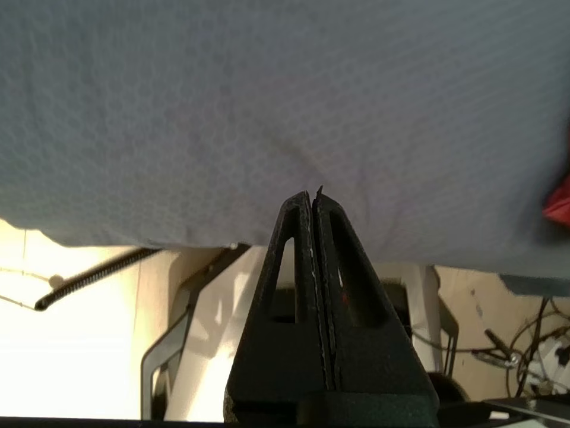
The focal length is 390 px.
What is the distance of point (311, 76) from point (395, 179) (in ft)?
0.288

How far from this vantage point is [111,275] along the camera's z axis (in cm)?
73.0

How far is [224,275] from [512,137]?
1.302 feet

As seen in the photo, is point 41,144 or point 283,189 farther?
point 283,189

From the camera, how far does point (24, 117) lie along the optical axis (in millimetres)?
177

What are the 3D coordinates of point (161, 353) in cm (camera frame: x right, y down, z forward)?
(-18.1, 20.4, 55.7)

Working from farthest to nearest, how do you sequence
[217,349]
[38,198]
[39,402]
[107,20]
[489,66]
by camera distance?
[39,402]
[217,349]
[489,66]
[38,198]
[107,20]

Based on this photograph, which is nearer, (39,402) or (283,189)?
(283,189)

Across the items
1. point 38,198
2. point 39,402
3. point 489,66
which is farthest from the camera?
point 39,402

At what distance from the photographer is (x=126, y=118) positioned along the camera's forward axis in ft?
0.605

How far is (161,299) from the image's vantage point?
0.777 metres

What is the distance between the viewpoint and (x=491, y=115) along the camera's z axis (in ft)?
0.851

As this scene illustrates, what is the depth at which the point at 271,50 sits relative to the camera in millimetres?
196

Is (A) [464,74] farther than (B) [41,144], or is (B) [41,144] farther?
(A) [464,74]

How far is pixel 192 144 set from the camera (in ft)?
0.651

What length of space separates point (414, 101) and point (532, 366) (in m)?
1.206

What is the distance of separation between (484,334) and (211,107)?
3.691ft

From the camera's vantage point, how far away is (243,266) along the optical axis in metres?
0.556

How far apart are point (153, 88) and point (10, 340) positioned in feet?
2.405

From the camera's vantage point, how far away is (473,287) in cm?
102.6

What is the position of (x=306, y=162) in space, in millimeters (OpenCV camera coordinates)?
(12, -30, 226)

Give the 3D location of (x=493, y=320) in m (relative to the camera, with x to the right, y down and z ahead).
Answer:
(0.576, 0.294, 1.072)

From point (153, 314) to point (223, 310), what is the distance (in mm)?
294
